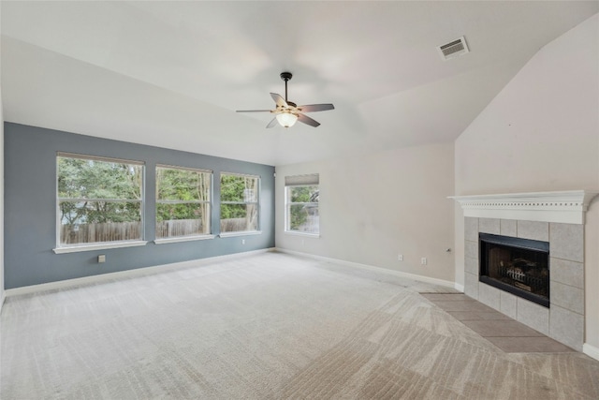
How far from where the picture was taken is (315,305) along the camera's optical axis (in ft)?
11.5

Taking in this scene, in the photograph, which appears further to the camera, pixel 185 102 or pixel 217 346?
pixel 185 102

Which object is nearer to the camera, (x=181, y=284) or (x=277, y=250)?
(x=181, y=284)

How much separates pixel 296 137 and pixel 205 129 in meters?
1.83

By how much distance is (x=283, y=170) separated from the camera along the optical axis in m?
7.27

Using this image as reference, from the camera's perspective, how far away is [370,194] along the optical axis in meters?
5.43

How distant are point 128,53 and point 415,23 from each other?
289 cm

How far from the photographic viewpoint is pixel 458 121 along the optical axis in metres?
3.90

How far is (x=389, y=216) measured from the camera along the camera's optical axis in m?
5.12

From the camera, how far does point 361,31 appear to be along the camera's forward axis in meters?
2.37

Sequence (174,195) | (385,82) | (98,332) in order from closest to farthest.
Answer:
(98,332) < (385,82) < (174,195)

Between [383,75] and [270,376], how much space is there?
133 inches

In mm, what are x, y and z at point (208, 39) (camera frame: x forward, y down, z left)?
(2547, -1575, 898)

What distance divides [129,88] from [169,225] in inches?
114

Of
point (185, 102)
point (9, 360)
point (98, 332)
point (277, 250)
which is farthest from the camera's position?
point (277, 250)

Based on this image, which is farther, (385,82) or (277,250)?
(277,250)

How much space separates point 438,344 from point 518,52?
3156 mm

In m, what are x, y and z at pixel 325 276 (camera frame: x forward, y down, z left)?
(4.88, 1.45, -0.48)

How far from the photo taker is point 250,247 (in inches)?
270

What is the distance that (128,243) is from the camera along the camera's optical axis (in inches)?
192

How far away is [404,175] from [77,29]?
492 centimetres

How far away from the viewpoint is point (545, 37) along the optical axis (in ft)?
8.46

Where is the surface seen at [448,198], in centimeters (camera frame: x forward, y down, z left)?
(427, -3, -246)
